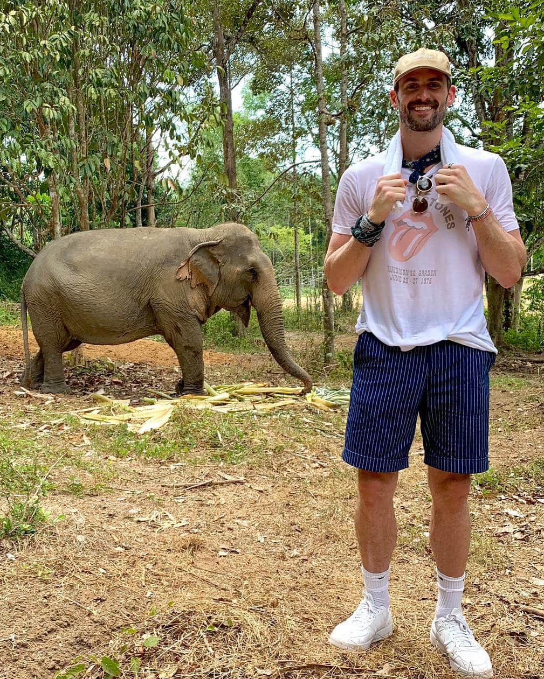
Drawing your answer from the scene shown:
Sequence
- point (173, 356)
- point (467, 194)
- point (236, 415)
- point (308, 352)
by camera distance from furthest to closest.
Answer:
1. point (173, 356)
2. point (308, 352)
3. point (236, 415)
4. point (467, 194)

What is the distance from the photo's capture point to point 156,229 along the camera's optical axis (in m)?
8.07

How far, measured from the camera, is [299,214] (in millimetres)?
16805

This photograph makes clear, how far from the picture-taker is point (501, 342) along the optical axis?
11.6m

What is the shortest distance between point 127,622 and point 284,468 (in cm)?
245

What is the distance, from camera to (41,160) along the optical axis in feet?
24.7

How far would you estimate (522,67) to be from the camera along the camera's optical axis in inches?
268

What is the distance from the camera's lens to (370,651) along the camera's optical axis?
2516 millimetres

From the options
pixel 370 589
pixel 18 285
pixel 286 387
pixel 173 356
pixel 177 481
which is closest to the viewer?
pixel 370 589

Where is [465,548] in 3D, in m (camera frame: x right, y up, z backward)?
(0.71, -0.77, -2.47)

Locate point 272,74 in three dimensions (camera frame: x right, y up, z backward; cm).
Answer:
(1, 656, -1665)

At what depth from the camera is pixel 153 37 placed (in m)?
8.57

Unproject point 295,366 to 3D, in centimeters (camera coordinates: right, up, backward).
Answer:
(26, -31, -745)

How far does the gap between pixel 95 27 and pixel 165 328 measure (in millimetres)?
4095

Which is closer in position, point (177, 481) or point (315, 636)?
point (315, 636)

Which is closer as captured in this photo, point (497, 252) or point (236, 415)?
point (497, 252)

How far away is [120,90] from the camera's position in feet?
28.5

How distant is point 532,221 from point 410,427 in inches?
362

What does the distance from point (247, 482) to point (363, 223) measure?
287 centimetres

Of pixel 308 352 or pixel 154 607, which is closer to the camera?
pixel 154 607

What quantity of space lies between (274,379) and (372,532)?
6.18 meters

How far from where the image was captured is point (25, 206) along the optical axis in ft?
30.2

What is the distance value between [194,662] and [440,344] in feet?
4.78
